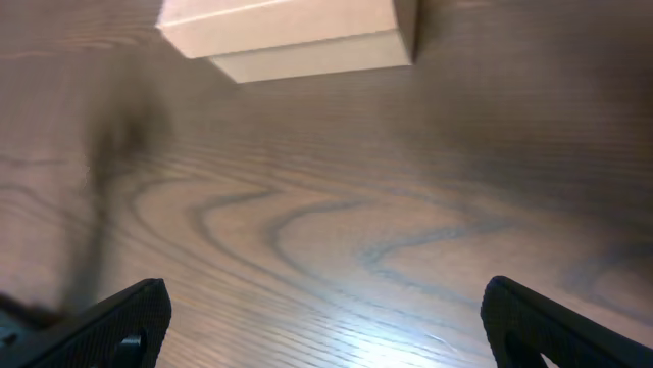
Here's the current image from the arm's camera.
(1) what correction lines the end effector up with the box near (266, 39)? horizontal and vertical
Solution: Left: 1.8 inches, up: 2.6 inches
(2) How far does the camera sit from the box?
Solution: 10.4 inches
